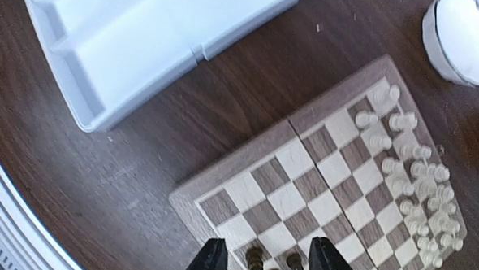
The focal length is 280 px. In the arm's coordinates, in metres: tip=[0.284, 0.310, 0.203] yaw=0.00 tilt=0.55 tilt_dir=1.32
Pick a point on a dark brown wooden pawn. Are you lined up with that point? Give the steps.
Dark brown wooden pawn: at (253, 256)
Where the gripper would land: (242, 182)
Gap right in the image ~ 0.008 m
Gap up in the image ~ -0.078 m
Image right, in the arm's axes = (cos(yaw), sin(yaw)) = (cos(0.00), sin(0.00)) = (1.000, 0.000)
Image up, in the arm's axes = (-sin(yaw), cos(yaw)) = (0.000, 1.000)
Move = gap right * image right + gap up * image up = 0.008 * (1.000, 0.000) + (-0.078) * (0.000, 1.000) = (0.008, -0.078) m
New position = tip + move = (0.284, 0.310) + (0.008, -0.078) = (0.292, 0.232) m
Length of the move = sqrt(0.008**2 + (-0.078)**2) = 0.078 m
Lined up (within 0.02 m)? 0.078 >= 0.02, so no
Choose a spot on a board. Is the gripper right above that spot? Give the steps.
Board: at (307, 180)
Where the gripper would land: (242, 182)
Gap right in the image ~ 0.065 m
Gap up in the image ~ -0.002 m
Image right, in the arm's axes = (cos(yaw), sin(yaw)) = (cos(0.00), sin(0.00)) = (1.000, 0.000)
Image up, in the arm's axes = (-sin(yaw), cos(yaw)) = (0.000, 1.000)
Move = gap right * image right + gap up * image up = 0.065 * (1.000, 0.000) + (-0.002) * (0.000, 1.000) = (0.065, -0.002) m
New position = tip + move = (0.284, 0.310) + (0.065, -0.002) = (0.349, 0.308) m
Length of the move = sqrt(0.065**2 + (-0.002)**2) = 0.065 m
Lined up (within 0.02 m)? 0.065 >= 0.02, so no
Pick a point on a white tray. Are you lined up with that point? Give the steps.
White tray: at (154, 0)
Where the gripper would land: (242, 182)
Gap right in the image ~ -0.099 m
Gap up in the image ~ 0.198 m
Image right, in the arm's axes = (cos(yaw), sin(yaw)) = (cos(0.00), sin(0.00)) = (1.000, 0.000)
Image up, in the arm's axes = (-sin(yaw), cos(yaw)) = (0.000, 1.000)
Move = gap right * image right + gap up * image up = -0.099 * (1.000, 0.000) + 0.198 * (0.000, 1.000) = (-0.099, 0.198) m
New position = tip + move = (0.284, 0.310) + (-0.099, 0.198) = (0.185, 0.508) m
Length of the move = sqrt((-0.099)**2 + 0.198**2) = 0.221 m
Lined up (within 0.02 m)? 0.221 >= 0.02, so no
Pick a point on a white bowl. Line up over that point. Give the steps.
White bowl: at (459, 37)
Where the gripper would land: (242, 182)
Gap right in the image ~ 0.325 m
Gap up in the image ~ 0.176 m
Image right, in the arm's axes = (cos(yaw), sin(yaw)) = (cos(0.00), sin(0.00)) = (1.000, 0.000)
Image up, in the arm's axes = (-sin(yaw), cos(yaw)) = (0.000, 1.000)
Move = gap right * image right + gap up * image up = 0.325 * (1.000, 0.000) + 0.176 * (0.000, 1.000) = (0.325, 0.176) m
New position = tip + move = (0.284, 0.310) + (0.325, 0.176) = (0.609, 0.486) m
Length of the move = sqrt(0.325**2 + 0.176**2) = 0.370 m
Lined up already (within 0.02 m)? 0.370 >= 0.02, so no
